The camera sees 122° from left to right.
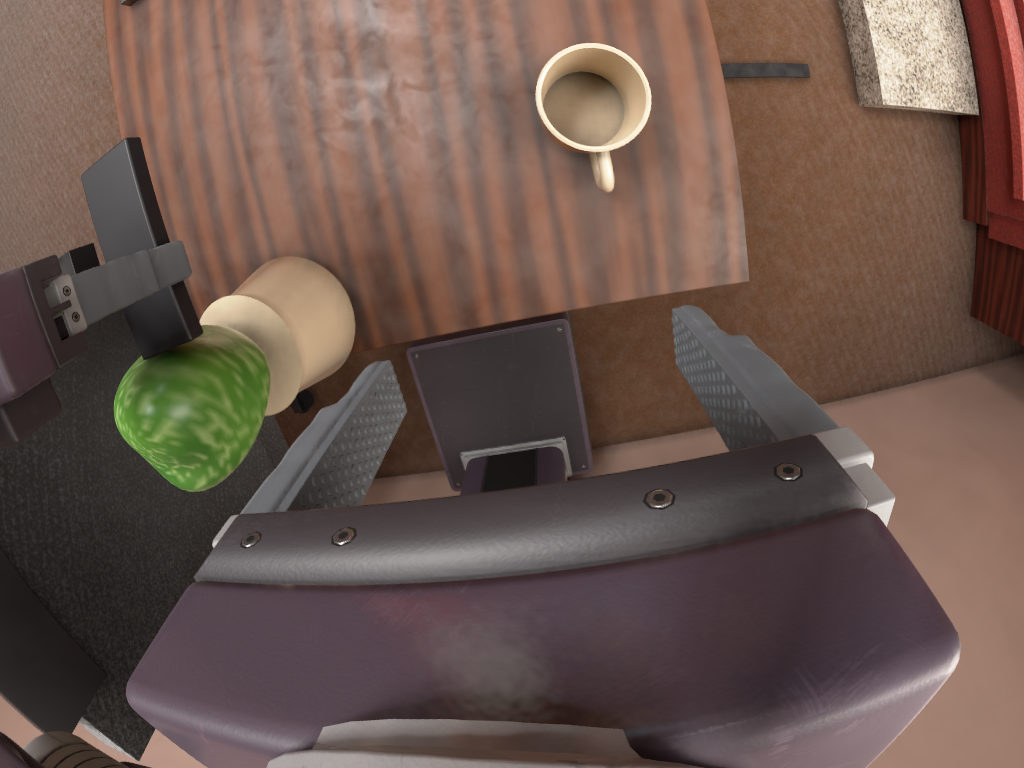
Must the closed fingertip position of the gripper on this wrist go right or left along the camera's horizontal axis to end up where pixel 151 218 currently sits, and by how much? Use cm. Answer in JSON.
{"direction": "left", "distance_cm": 22.8}

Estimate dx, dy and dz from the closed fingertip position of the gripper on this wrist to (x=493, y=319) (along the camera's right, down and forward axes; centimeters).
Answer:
(-2.8, -5.9, 31.8)

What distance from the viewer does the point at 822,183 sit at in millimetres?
1086

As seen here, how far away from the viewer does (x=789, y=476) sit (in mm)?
62

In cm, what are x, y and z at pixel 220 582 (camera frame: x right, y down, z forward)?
(-4.9, 3.4, 6.6)

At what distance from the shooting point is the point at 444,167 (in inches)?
17.21

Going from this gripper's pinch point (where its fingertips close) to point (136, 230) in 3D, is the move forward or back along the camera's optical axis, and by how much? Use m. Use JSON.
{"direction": "forward", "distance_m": 0.038}

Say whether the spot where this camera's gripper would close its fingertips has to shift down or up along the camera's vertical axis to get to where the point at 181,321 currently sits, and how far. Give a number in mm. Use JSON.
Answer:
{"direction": "up", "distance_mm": 30}

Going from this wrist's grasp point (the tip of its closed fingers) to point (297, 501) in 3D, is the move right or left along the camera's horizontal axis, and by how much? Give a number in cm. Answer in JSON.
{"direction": "left", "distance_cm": 6.1}

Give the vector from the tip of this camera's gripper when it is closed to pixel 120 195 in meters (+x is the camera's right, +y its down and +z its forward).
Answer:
(-0.252, -0.109, 0.028)

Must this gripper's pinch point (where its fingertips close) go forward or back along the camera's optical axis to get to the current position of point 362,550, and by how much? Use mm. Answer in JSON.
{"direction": "back", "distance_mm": 116}

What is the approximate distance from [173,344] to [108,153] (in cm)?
13.5

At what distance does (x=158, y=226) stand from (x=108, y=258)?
1.96 inches

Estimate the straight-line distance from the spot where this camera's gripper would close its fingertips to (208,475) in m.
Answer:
0.27

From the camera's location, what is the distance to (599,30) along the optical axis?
14.50 inches

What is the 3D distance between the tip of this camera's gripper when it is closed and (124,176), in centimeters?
27.4

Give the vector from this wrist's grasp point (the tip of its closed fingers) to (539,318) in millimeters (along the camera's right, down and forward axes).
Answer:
(55, -143, 916)

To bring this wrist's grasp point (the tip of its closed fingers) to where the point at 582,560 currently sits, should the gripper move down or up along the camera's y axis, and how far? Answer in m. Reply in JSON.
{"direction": "down", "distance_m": 0.032}

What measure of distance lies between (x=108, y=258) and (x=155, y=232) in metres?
0.05

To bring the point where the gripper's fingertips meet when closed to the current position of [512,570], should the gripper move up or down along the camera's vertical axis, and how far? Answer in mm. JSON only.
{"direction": "down", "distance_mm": 33}
